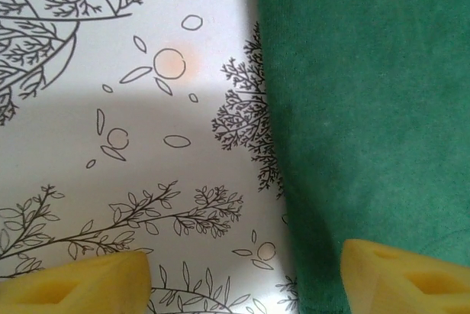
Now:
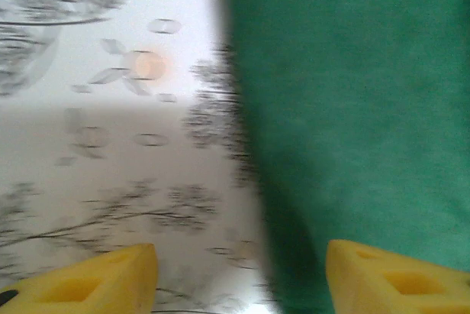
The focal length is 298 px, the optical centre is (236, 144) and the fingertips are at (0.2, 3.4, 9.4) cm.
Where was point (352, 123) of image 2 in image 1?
[379, 125]
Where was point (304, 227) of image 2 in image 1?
[326, 229]
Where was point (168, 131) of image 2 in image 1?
[193, 131]
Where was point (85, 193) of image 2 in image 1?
[111, 195]
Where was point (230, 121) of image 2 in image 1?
[255, 122]
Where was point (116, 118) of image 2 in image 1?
[142, 117]
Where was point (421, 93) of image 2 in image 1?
[448, 95]
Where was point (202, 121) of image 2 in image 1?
[227, 121]
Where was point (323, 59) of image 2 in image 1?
[352, 59]
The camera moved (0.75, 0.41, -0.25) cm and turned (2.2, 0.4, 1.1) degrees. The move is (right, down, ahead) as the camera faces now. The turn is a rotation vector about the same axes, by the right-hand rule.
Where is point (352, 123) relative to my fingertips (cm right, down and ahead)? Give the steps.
Same point in image 1: (379, 125)
Lens distortion: small
With the camera's turn undone = (379, 125) rotated by (-2.2, -0.4, -1.1) degrees = (376, 134)
Parallax in x = 376 − 352 = 24 px
Pixels from centre = 376 − 236 = 140 px
Depth = (focal length × move right − pixels from centre × move ahead) / parallax = (298 × 0.75 − 140 × (-0.25)) / 24 = (223.5 − (-35)) / 24 = 258.5 / 24 = 10.8 cm
Right of the camera = (x − centre x) × depth / focal length = (352 − 236) × 10.8 / 298 = 4.2 cm
Down from the camera = (y − centre y) × depth / focal length = (123 − 144) × 10.8 / 298 = -0.8 cm
Offset = (right, down, depth) − fingertips = (4.2, -0.8, 10.8) − (0.2, 3.4, 9.4) = (4.0, -4.2, 1.4) cm
Would closing now pinch that exact spot? no
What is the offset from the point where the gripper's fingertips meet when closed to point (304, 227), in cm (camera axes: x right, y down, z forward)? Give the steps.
Same point in image 1: (326, 229)
Lens distortion: small
With the camera's turn undone = (326, 229) rotated by (-2.2, -0.4, -1.1) degrees = (327, 240)
Parallax in x = 327 − 304 = 23 px
Pixels from centre = 327 − 236 = 91 px
Depth = (focal length × move right − pixels from centre × move ahead) / parallax = (298 × 0.75 − 91 × (-0.25)) / 23 = (223.5 − (-22.75)) / 23 = 246.25 / 23 = 10.7 cm
Right of the camera = (x − centre x) × depth / focal length = (304 − 236) × 10.7 / 298 = 2.4 cm
Down from the camera = (y − centre y) × depth / focal length = (227 − 144) × 10.7 / 298 = 3.0 cm
Offset = (right, down, depth) − fingertips = (2.4, 3.0, 10.7) − (0.2, 3.4, 9.4) = (2.2, -0.4, 1.3) cm
Would closing now pinch that exact spot? maybe
